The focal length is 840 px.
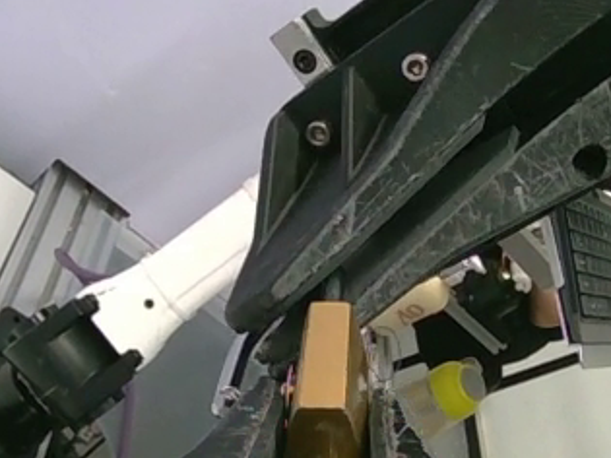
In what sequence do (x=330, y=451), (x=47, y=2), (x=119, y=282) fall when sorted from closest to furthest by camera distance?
(x=330, y=451)
(x=119, y=282)
(x=47, y=2)

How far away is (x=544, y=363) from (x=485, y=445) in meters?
1.201

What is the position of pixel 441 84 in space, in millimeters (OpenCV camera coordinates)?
(27, -28, 169)

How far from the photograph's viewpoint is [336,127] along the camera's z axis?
0.674ft

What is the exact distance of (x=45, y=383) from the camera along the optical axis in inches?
22.17

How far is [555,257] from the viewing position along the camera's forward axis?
720 mm

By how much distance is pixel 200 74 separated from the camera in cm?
82.8

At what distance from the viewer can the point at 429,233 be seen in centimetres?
16.5

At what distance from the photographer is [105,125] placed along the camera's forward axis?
0.860m

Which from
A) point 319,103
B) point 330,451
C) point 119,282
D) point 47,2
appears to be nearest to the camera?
point 330,451

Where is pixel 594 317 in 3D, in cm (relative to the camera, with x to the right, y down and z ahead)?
(26.1, 7.9, 73.8)

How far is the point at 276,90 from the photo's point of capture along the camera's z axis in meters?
0.849

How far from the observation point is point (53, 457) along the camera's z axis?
662 mm

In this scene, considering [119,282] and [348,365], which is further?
[119,282]

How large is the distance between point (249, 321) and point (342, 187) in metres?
0.033

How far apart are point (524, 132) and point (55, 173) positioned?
2.465 ft

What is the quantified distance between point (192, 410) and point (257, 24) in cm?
37.5

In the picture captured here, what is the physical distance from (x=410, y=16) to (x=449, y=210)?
0.054 meters

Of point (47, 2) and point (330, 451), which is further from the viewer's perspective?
point (47, 2)

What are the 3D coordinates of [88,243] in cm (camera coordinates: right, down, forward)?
(-21.2, 1.6, 84.6)

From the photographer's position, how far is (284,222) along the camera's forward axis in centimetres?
18.3

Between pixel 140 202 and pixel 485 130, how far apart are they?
767 mm
